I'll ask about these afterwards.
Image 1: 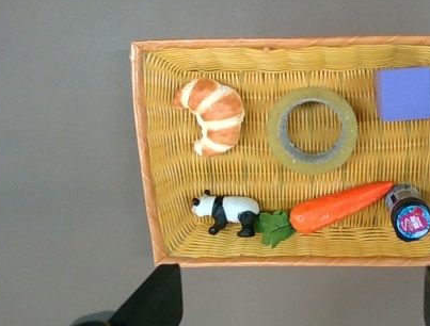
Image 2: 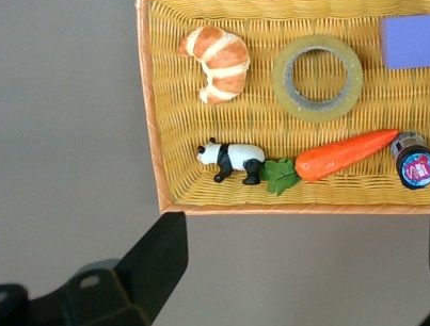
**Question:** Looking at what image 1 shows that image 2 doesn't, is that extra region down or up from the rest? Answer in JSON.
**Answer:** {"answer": "up"}

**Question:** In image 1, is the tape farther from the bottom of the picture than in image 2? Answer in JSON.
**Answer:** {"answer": "no"}

